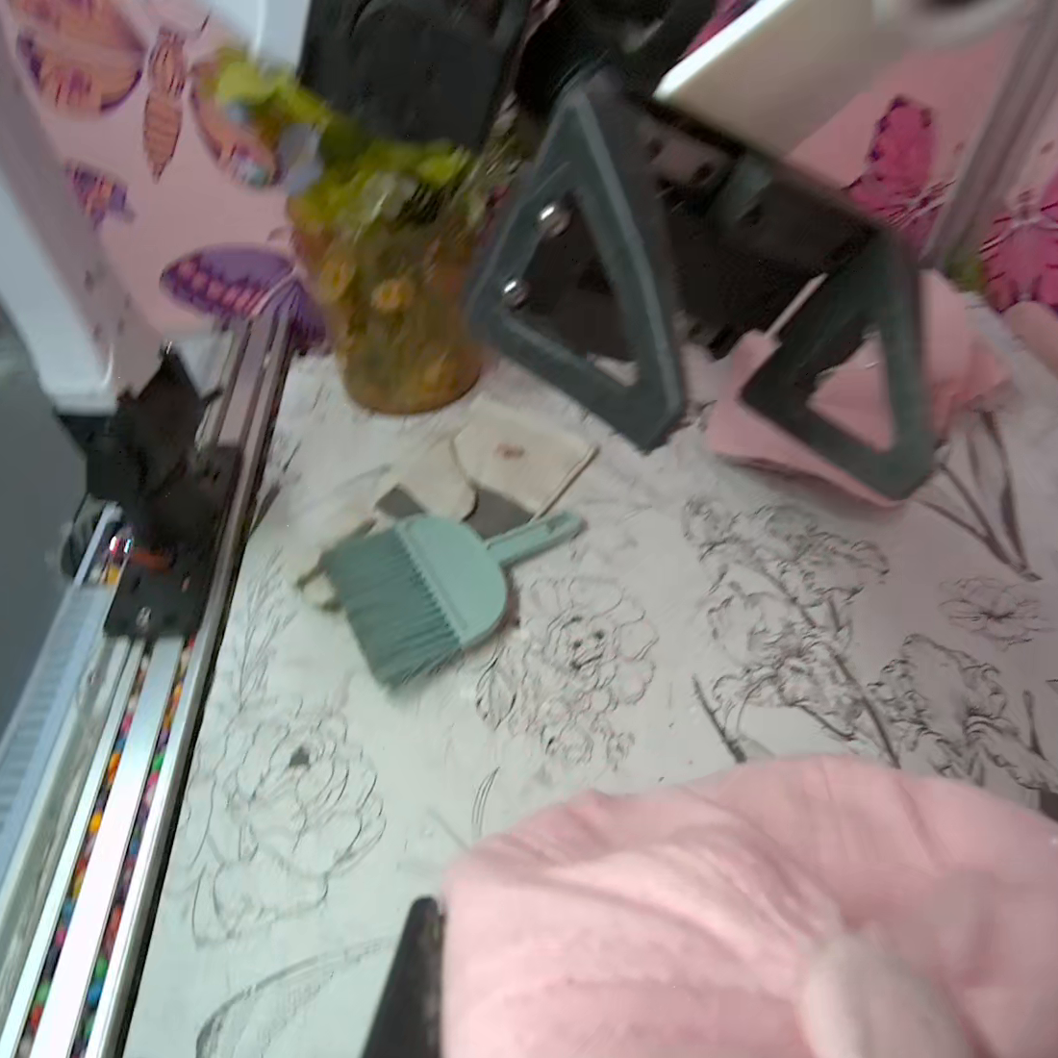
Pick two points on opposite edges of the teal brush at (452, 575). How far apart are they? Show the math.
Actual size ≈ 19.5 cm
Endpoints: (350, 624), (578, 515)
Apparent size = sqrt((578 - 350)^2 + (624 - 515)^2) = 253 px
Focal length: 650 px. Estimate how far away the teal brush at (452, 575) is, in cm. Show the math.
Depth = focal length * actual size / apparent size = 650 * 19.5 / 253 = 50.1 cm
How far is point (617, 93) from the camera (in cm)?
16.1
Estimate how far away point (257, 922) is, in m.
0.36
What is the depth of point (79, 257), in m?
0.38
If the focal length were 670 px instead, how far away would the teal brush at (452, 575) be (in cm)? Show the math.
Depth = focal length * actual size / apparent size = 670 * 19.5 / 253 = 51.6 cm
